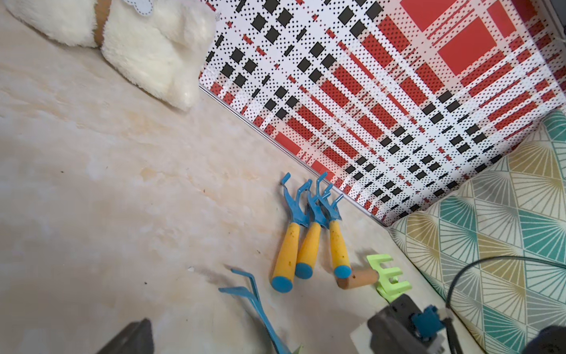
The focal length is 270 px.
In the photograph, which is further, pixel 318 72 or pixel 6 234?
pixel 318 72

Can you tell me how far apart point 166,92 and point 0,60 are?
0.16m

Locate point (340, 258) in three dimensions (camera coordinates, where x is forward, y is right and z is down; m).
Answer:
(0.409, 0.084, 0.113)

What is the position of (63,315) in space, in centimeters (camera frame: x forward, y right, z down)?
(17.0, -15.0, 8.8)

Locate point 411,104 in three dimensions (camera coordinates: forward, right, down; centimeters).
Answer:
(58.4, 26.1, -13.9)

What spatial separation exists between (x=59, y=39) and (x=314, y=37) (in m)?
0.38

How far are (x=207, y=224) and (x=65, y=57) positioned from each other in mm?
249

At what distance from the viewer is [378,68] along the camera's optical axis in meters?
0.54

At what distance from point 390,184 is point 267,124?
0.35 m

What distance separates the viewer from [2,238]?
16.9cm

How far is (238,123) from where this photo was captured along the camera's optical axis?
19.64 inches

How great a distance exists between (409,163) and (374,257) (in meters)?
0.28

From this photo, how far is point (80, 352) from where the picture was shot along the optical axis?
0.17 meters

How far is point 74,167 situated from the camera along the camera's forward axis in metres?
0.23

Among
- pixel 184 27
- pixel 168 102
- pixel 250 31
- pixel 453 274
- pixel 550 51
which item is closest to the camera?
pixel 184 27

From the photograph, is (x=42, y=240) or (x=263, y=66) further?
(x=263, y=66)

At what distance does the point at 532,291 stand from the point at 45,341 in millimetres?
762

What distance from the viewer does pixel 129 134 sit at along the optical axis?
30.1 centimetres

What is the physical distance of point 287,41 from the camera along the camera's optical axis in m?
0.50

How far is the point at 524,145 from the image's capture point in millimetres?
607

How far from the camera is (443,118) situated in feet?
1.99

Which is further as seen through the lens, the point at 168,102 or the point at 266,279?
the point at 168,102

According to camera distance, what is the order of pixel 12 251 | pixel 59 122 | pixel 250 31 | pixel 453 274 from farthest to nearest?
pixel 453 274 → pixel 250 31 → pixel 59 122 → pixel 12 251
